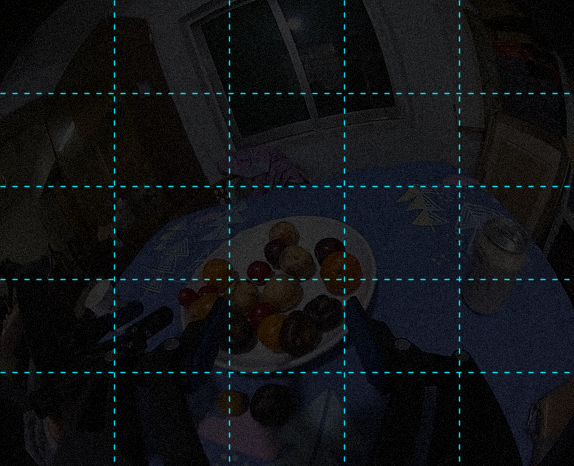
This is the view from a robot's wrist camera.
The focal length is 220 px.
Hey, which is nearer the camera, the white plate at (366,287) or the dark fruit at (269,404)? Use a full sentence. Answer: From the camera's viewpoint, the closer of the white plate at (366,287) and the dark fruit at (269,404) is the dark fruit.
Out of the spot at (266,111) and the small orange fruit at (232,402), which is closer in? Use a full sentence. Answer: In this photo, of the spot at (266,111) and the small orange fruit at (232,402), the one closer to the camera is the small orange fruit at (232,402).
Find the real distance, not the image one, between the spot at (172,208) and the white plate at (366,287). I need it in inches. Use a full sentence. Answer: Going straight from the spot at (172,208) to the white plate at (366,287) covers 45.5 in.
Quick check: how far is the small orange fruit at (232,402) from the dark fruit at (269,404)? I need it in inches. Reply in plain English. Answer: Straight-line distance, the small orange fruit at (232,402) to the dark fruit at (269,404): 1.5 in.
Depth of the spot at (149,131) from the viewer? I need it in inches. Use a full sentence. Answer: The spot at (149,131) appears at a camera distance of 36.0 in.
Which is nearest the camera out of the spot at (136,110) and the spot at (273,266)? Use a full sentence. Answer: Between the spot at (136,110) and the spot at (273,266), the one more in the foreground is the spot at (273,266).
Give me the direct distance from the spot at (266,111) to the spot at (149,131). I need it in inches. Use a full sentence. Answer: The distance of the spot at (266,111) from the spot at (149,131) is about 28.9 in.
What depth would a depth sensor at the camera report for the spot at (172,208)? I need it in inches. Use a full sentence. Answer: The estimated depth of the spot at (172,208) from the camera is 42.9 in.
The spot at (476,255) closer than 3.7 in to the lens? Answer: nope
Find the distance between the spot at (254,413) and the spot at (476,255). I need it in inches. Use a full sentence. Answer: In the real scene, the spot at (254,413) and the spot at (476,255) are separated by 9.9 in, point to point.
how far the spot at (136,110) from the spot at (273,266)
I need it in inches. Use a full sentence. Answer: Taking depth into account, the spot at (136,110) and the spot at (273,266) are 46.4 in apart.
